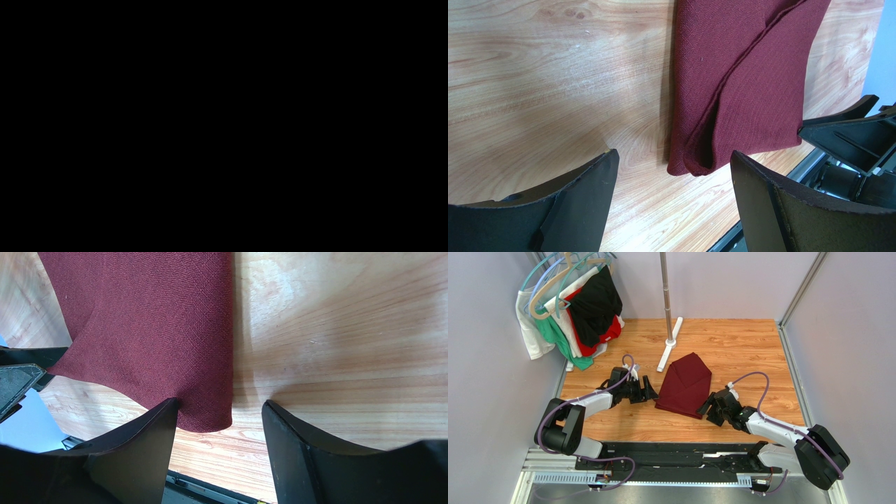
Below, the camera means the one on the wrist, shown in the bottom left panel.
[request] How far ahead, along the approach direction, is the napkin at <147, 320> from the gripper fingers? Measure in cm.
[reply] 5.7 cm.
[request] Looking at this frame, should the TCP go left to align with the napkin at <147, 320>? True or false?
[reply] True.
